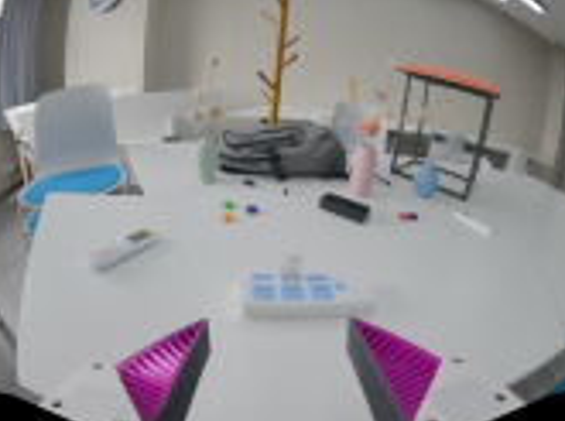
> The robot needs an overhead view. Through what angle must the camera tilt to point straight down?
around 65 degrees
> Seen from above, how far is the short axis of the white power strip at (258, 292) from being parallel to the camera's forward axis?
around 5 degrees
